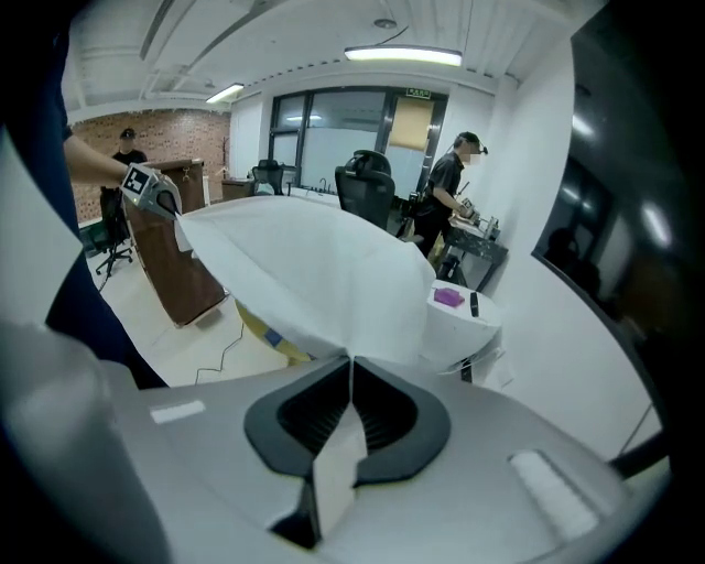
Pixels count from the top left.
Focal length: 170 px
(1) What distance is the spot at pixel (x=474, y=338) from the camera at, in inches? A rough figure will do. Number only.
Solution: 33
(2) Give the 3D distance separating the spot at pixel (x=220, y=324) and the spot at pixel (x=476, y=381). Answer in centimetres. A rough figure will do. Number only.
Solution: 178
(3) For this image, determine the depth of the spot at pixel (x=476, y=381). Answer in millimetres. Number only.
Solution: 803
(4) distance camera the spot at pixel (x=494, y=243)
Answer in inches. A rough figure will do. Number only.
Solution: 40
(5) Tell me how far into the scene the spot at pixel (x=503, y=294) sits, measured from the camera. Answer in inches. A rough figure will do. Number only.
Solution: 36
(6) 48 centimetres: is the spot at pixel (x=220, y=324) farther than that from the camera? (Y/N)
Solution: Y
